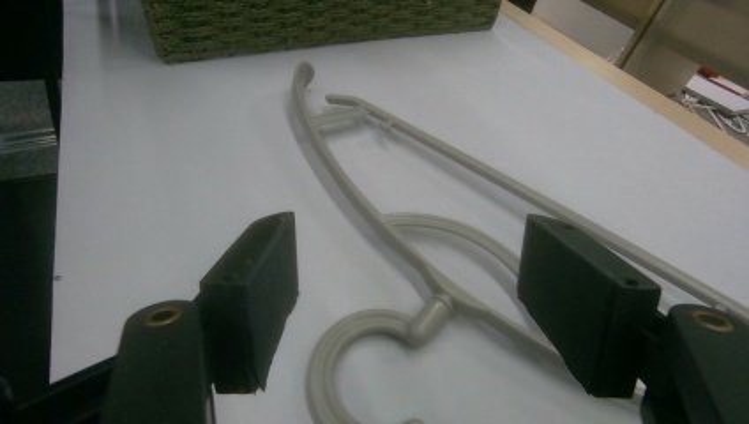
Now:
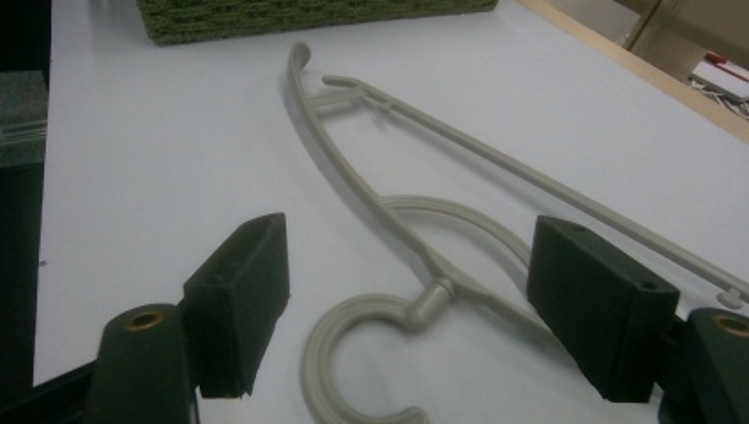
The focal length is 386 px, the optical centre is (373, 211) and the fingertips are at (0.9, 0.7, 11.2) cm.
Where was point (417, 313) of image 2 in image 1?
[418, 328]
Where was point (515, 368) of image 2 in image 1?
[512, 382]
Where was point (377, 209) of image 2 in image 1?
[378, 226]
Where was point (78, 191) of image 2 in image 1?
[90, 205]
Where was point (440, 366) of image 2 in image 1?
[440, 380]
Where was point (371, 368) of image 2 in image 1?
[374, 381]
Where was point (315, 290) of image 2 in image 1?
[319, 304]
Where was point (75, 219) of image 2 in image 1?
[87, 233]
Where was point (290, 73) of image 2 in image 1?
[294, 91]
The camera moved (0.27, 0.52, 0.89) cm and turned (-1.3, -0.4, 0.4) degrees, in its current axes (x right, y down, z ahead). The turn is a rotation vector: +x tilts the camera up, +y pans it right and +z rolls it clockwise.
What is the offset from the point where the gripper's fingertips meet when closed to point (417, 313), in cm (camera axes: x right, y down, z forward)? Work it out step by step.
Same point in image 1: (418, 328)
Lens distortion: small
Without the rotation = (418, 328) rotated by (1.3, 0.4, -0.4) degrees = (421, 318)
Shift in y = 318 - 313 = 5 px, too small to triangulate
Depth ≈ 18.4 cm
Right of the camera = (x - centre x) · depth / focal length = (417 - 373) · 18.4 / 386 = 2.1 cm
Down from the camera = (y - centre y) · depth / focal length = (313 - 211) · 18.4 / 386 = 4.9 cm
From the fingertips = (right, down, depth) - fingertips = (2.1, 4.9, 18.4) - (0.9, 0.7, 11.2) = (1.2, 4.2, 7.2) cm
Is that point where the fingertips would close? no
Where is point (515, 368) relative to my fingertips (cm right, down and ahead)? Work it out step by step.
Same point in image 1: (512, 382)
Lens distortion: small
Without the rotation = (512, 382) rotated by (1.3, 0.4, -0.4) degrees = (515, 371)
Shift in y = 371 - 368 = 3 px, too small to triangulate
Depth ≈ 17.7 cm
Right of the camera = (x - centre x) · depth / focal length = (515 - 373) · 17.7 / 386 = 6.5 cm
Down from the camera = (y - centre y) · depth / focal length = (368 - 211) · 17.7 / 386 = 7.2 cm
From the fingertips = (right, down, depth) - fingertips = (6.5, 7.2, 17.7) - (0.9, 0.7, 11.2) = (5.6, 6.5, 6.5) cm
Is that point where the fingertips would close? no
